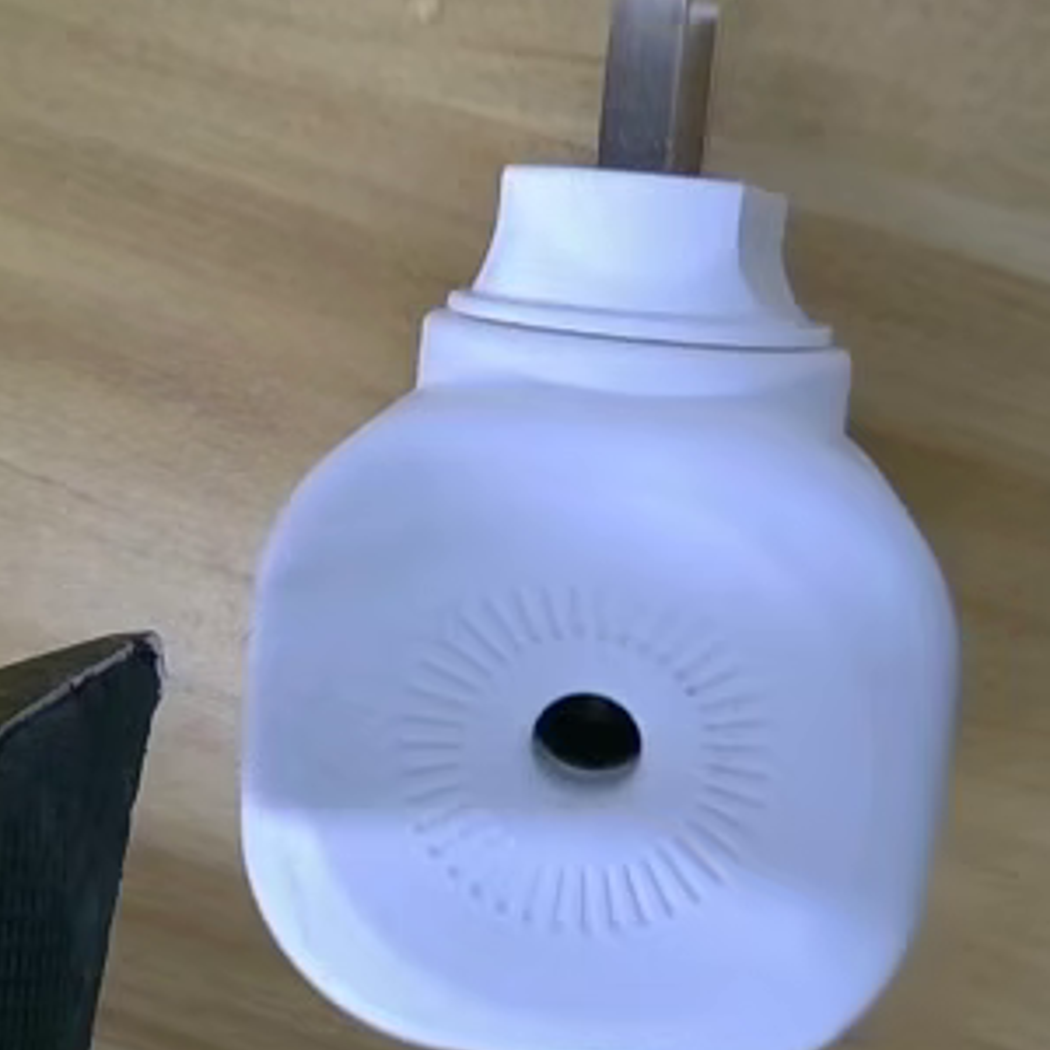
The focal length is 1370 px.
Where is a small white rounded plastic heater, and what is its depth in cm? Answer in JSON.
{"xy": [603, 649], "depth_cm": 9.5}
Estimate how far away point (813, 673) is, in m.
0.093
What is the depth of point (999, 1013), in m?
0.142
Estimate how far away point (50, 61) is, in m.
0.132
